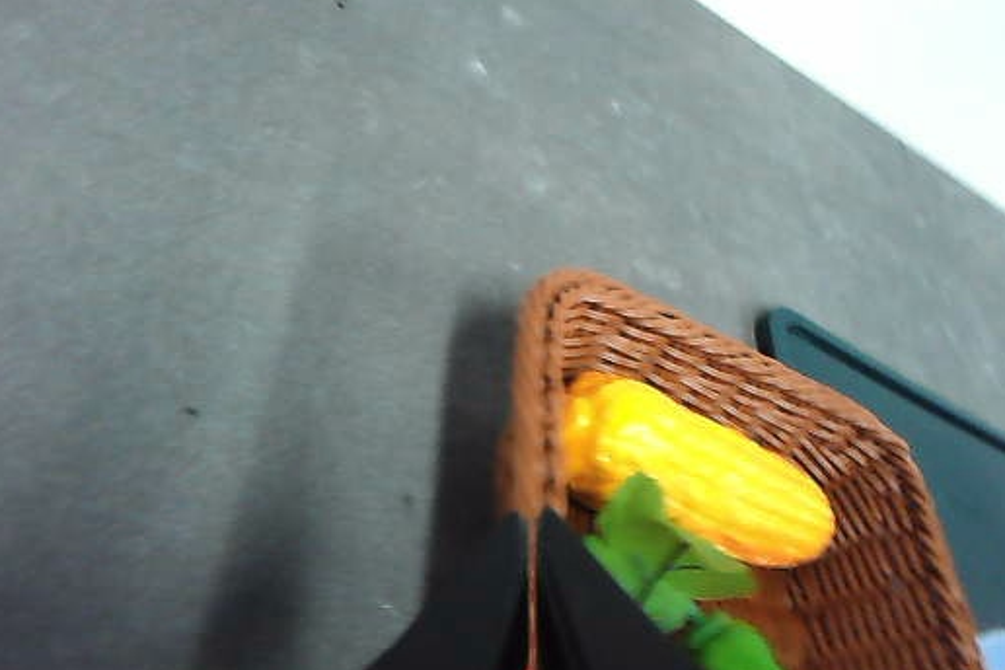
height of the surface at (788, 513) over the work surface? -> 51 mm.
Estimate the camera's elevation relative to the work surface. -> 242 mm.
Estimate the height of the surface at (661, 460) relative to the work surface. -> 58 mm.
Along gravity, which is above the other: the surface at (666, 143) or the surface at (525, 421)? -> The surface at (525, 421).
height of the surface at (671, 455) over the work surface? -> 60 mm.
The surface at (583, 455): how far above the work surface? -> 48 mm.
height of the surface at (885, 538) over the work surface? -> 48 mm.
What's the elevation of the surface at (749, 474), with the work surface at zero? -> 58 mm.
